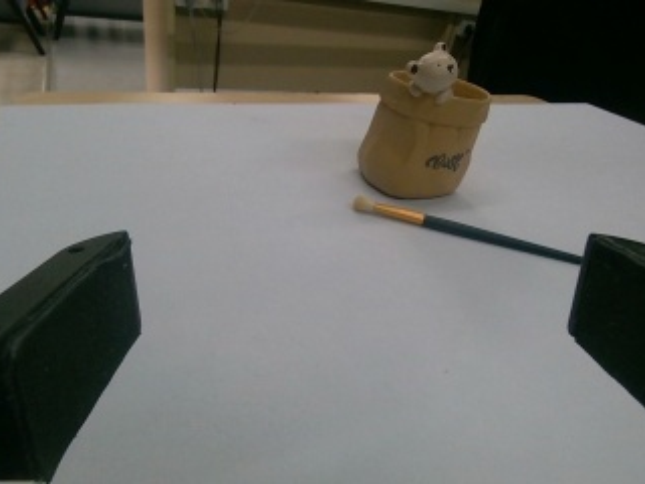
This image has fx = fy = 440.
how far away is pixel (35, 83) from the camera in this shot
Give it in meters. Format: JSON
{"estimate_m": 2.320}
Estimate the camera's range to pixel (254, 59). Give it in meters. Format: JSON
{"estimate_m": 1.615}
Where along the depth axis is pixel (643, 105), counting from the camera, in meters? Format: JSON
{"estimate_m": 1.017}
What is the distance between the camera and pixel (426, 273), in meters? Format: JSON
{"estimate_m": 0.255}
Depth of pixel (621, 343) from the viewer, in meters? Format: JSON
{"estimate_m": 0.084}
the depth at pixel (349, 119), in meters? Format: JSON
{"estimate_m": 0.460}
